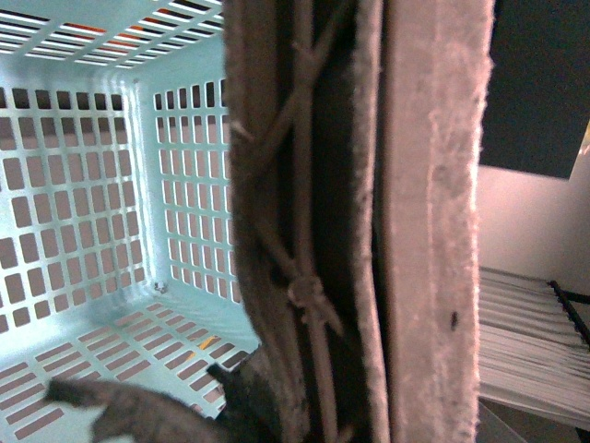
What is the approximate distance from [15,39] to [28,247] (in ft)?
0.49

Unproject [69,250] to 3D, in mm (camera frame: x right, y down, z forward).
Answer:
(-187, 20, 303)

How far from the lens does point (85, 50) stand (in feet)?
0.81

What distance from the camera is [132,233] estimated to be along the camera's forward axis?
343mm

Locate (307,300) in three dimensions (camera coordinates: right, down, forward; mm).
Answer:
(3, 16, 81)

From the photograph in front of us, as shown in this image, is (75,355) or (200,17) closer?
(200,17)

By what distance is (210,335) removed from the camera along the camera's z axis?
31.1cm

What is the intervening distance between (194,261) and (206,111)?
13.9 centimetres

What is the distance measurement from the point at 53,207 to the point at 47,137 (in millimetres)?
53

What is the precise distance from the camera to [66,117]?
284mm

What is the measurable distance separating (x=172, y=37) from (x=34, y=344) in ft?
0.84

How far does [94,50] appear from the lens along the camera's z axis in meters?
0.25

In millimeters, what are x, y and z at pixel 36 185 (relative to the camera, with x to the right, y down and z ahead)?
(-196, -32, 277)

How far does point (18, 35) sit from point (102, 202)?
0.14 metres

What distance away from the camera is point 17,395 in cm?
25.0

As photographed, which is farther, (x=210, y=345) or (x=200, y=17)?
(x=210, y=345)

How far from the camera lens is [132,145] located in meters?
0.33

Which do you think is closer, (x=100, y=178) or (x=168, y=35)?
(x=168, y=35)

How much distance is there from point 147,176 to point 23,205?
98 millimetres

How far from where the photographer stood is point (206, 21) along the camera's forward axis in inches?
9.14

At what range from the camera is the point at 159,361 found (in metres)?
0.28
